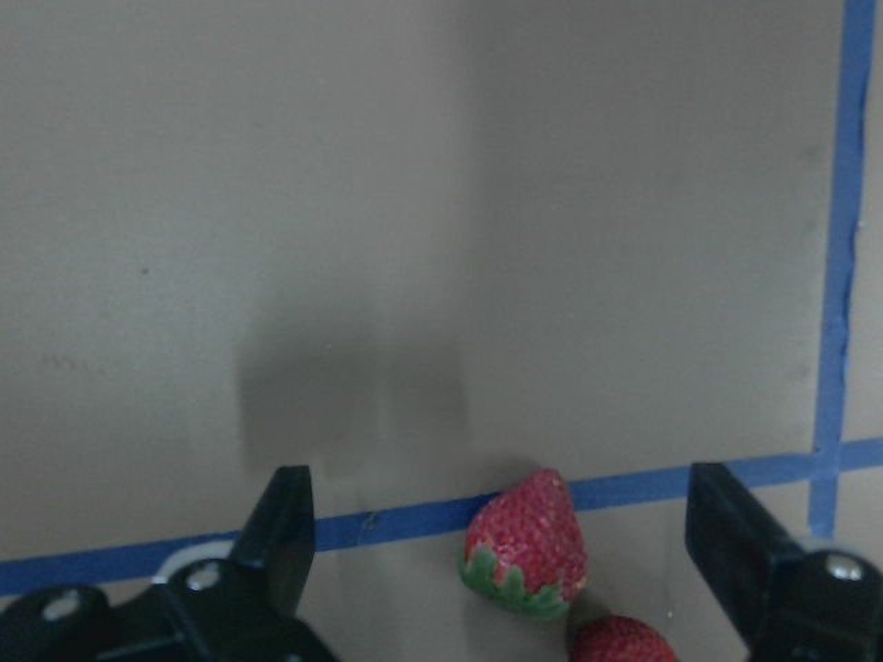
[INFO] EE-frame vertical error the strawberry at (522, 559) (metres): 0.015 down
